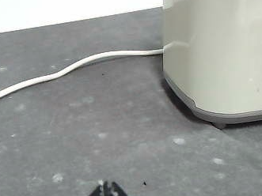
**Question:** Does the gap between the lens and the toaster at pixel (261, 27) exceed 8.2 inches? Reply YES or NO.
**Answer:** YES

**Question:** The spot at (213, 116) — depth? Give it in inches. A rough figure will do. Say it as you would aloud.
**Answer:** fourteen inches

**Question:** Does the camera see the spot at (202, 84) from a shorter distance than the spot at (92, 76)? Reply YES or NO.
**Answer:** YES

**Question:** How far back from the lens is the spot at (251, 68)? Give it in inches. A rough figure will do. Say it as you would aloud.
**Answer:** thirteen inches

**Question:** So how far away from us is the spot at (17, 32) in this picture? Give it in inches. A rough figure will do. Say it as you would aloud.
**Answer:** twenty-seven inches

